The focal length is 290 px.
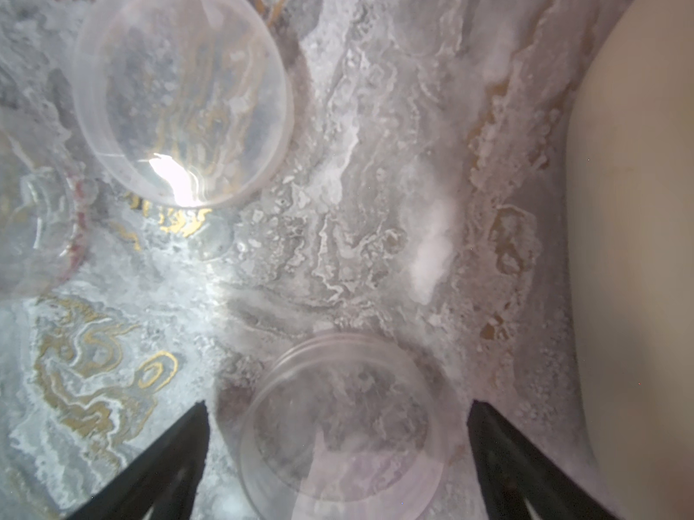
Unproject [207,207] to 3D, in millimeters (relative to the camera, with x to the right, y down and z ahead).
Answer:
(-44, -15, 89)

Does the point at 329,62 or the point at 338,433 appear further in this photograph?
the point at 338,433

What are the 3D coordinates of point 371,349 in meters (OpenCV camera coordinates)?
(0.008, 0.028, 0.101)

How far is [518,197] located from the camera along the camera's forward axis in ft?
0.31

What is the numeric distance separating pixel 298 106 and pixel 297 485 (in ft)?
0.41

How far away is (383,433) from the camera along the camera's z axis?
10.7 cm

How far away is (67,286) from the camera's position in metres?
0.09

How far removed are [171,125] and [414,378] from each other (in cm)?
10.9

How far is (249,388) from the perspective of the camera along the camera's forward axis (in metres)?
0.10

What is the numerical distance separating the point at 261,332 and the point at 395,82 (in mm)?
85

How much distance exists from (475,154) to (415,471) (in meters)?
0.11

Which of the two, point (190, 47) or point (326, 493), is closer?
point (190, 47)

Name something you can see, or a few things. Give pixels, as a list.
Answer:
- clear lid (342,450)

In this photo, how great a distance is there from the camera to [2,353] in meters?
0.09

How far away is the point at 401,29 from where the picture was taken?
8.3 centimetres

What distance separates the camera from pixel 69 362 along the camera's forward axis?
9.6cm

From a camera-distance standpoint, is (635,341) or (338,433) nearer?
(635,341)

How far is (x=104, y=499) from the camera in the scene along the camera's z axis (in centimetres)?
6.0
